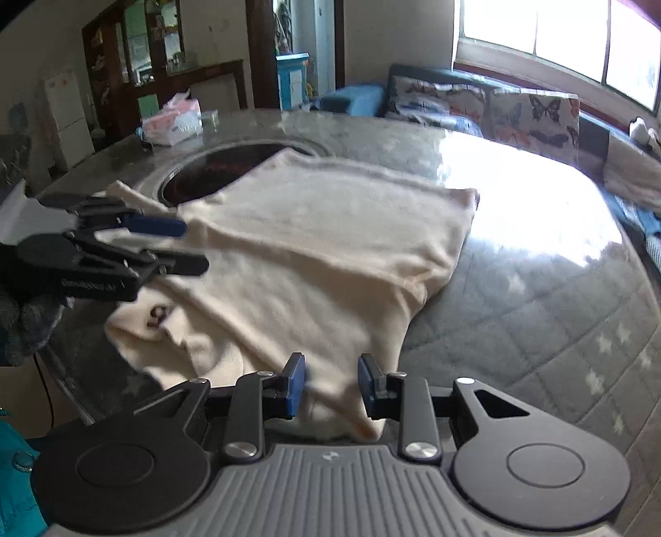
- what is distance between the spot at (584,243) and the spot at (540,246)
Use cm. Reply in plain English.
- It comes to 8.9 centimetres.
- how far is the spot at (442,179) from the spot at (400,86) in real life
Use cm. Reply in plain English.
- They're about 170.4 centimetres apart.
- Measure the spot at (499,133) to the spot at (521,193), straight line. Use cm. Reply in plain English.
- It comes to 157.5 centimetres.
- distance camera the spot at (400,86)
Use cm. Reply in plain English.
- Estimated at 162.7 centimetres.
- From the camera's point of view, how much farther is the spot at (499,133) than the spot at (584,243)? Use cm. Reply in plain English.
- The spot at (499,133) is farther by 121.4 centimetres.
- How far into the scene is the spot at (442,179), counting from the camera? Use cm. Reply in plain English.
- It's about 38.3 centimetres away.
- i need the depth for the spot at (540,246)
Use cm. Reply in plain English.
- It's 27.6 centimetres away.
